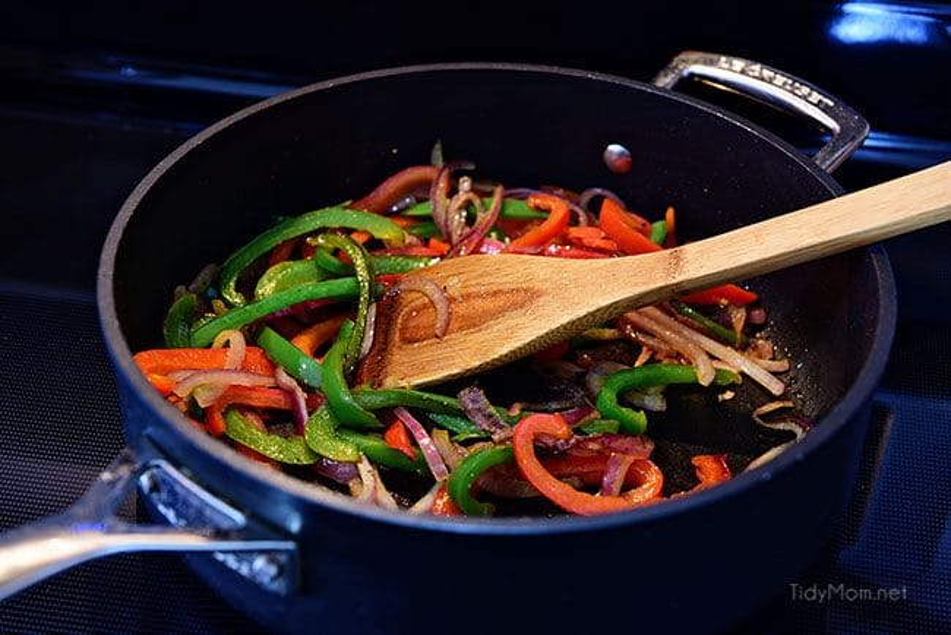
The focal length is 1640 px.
Query: What is the depth value of the sliced red bell pepper at x=562, y=487? [centimeters]
Result: 52.0 centimetres
Query: the depth at the sliced red onion at x=720, y=351? [centimeters]
Result: 59.3 centimetres
Query: Let me know the depth of the sliced orange bell pepper at x=199, y=360. [centimeters]
Result: 55.9 centimetres
Query: how far is the pan interior at x=517, y=155 from point x=70, y=370 in real life
[centimeters]
Result: 19.1 centimetres
Query: I'd like the distance from the camera to the pan interior. [centimeters]
Result: 65.0 centimetres
